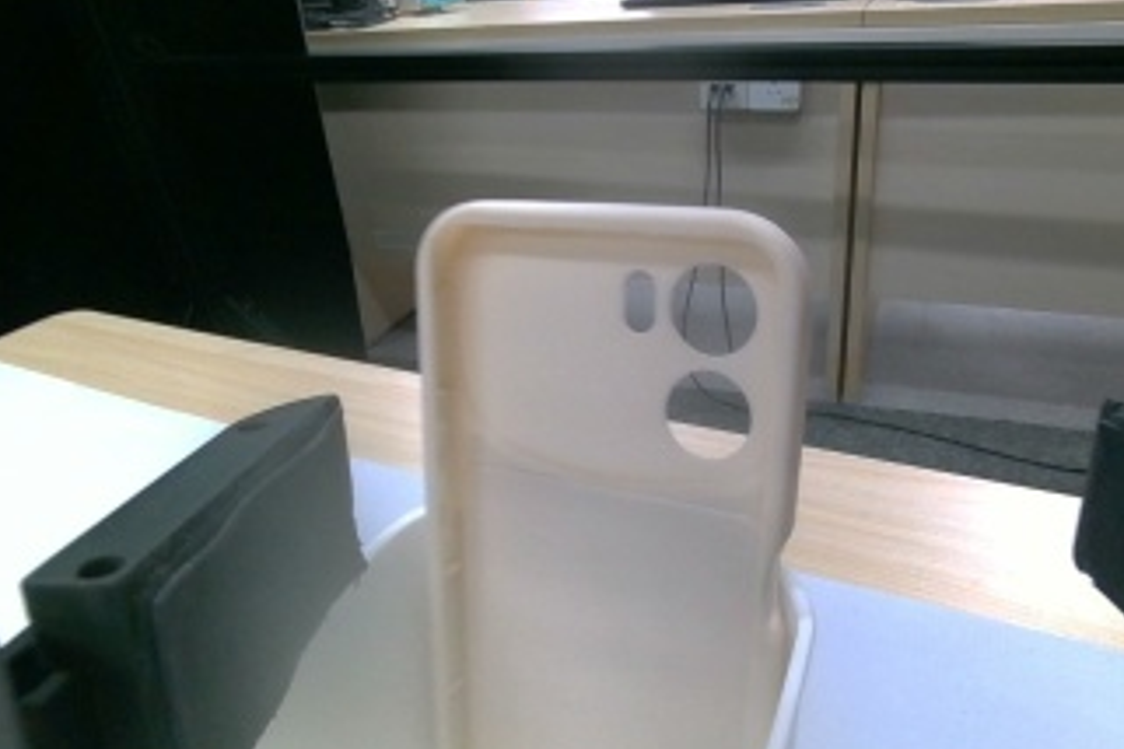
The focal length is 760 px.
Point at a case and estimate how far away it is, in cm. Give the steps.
Location: (611, 516)
Edge pixels: (428, 496), (796, 496)
Size in the image = 796 − 428 = 368 px
Physical size ≈ 8.1 cm
Distance = focal length × physical size ÷ size in the image = 760 × 8.1 ÷ 368 = 16.7 cm
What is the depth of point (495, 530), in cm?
17.5
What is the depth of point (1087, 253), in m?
1.210
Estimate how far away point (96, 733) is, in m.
0.058
